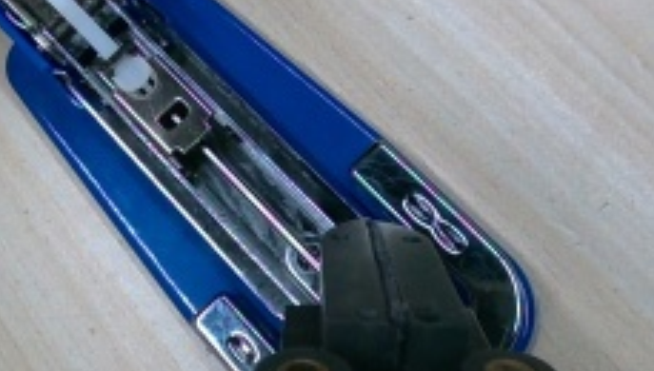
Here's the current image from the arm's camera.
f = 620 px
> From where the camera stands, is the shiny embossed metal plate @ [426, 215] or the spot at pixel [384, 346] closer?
spot at pixel [384, 346]
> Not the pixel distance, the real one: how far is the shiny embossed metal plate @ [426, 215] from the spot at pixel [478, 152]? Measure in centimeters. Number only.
2.4
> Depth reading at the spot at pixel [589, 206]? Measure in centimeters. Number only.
13.1
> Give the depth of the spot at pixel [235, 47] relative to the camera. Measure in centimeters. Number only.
14.4
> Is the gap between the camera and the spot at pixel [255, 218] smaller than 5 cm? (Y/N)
N.
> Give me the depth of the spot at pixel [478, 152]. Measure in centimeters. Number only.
13.7
